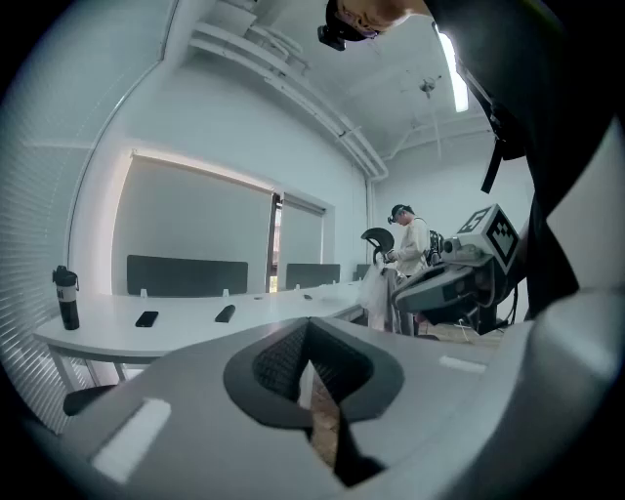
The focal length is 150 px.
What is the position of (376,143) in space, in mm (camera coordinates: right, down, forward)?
(1503, -2459, 2826)

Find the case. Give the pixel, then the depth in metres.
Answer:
[225,313], 0.631 metres

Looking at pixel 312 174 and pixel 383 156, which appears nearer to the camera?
pixel 312 174

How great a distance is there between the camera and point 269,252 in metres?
1.573

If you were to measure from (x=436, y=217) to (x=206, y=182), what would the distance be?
12.622 feet

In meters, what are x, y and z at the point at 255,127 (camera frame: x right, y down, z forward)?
(-0.608, -1.322, 1.276)

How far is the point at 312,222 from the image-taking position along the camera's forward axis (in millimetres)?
2168

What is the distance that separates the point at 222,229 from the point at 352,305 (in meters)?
1.222

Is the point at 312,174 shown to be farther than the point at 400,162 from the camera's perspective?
No

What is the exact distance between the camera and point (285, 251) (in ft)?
5.750

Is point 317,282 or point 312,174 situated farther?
point 312,174

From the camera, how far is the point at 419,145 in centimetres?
274.4

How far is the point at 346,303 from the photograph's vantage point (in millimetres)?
1065

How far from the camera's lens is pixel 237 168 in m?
1.144

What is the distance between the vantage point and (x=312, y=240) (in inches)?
84.56

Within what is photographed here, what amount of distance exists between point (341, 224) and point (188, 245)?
6.750 ft

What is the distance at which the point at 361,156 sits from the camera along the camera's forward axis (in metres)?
2.624

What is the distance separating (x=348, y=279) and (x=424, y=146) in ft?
12.232
